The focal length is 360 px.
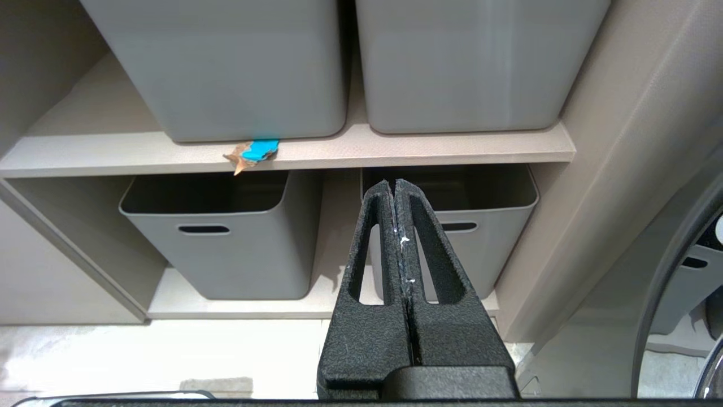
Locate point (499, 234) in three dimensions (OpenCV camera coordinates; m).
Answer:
(0.212, 0.047, 0.568)

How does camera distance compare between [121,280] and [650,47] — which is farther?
[121,280]

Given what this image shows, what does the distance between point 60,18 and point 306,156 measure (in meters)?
0.480

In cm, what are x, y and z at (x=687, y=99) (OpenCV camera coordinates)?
(27.6, -8.8, 30.8)

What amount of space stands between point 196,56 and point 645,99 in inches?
16.91

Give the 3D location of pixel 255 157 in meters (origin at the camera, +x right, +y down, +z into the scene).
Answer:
(-0.128, -0.054, 0.435)

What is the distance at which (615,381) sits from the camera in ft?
1.269

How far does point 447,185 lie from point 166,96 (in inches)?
23.11

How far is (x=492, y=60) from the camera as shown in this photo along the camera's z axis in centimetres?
37.2

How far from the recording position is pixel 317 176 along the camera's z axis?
877mm

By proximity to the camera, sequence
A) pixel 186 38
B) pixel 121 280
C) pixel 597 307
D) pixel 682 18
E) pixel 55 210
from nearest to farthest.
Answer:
pixel 682 18 → pixel 186 38 → pixel 597 307 → pixel 55 210 → pixel 121 280

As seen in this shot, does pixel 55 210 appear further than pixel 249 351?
No

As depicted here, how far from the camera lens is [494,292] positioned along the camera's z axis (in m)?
0.751

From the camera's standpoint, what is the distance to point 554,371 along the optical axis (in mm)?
518

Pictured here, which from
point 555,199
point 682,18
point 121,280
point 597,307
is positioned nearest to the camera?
point 682,18

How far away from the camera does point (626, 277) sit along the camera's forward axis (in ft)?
1.201

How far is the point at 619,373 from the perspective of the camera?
0.381 m

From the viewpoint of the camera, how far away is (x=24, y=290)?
66.2cm

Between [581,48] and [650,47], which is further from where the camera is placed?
[581,48]

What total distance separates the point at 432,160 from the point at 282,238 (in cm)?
28.5

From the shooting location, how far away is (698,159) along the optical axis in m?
0.310

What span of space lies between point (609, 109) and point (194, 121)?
45.9cm

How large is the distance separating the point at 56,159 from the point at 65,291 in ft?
1.086
